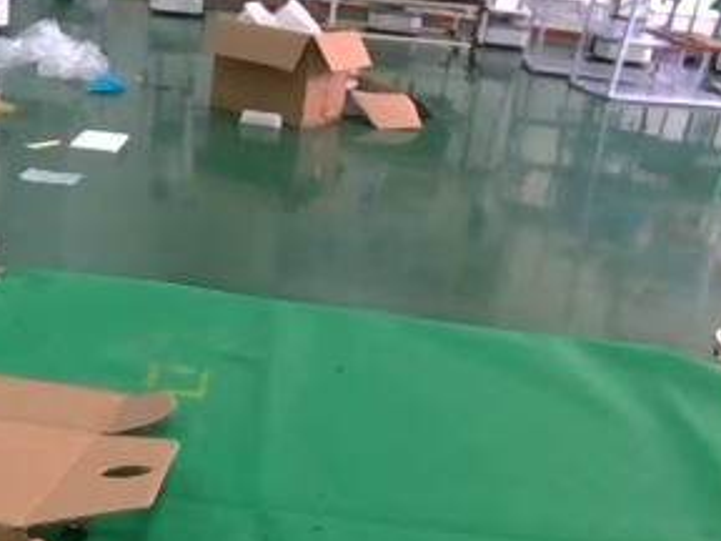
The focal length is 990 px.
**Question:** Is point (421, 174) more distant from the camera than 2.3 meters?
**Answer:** yes

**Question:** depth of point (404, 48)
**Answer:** 5.85 meters

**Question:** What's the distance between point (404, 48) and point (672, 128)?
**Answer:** 1.67 meters

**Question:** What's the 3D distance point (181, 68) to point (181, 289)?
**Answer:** 4.22 meters

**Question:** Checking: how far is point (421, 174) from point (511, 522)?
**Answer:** 3.26 meters

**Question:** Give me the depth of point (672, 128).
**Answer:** 4.87 meters

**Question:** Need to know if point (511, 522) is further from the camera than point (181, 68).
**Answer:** no

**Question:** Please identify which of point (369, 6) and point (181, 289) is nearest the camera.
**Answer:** point (181, 289)

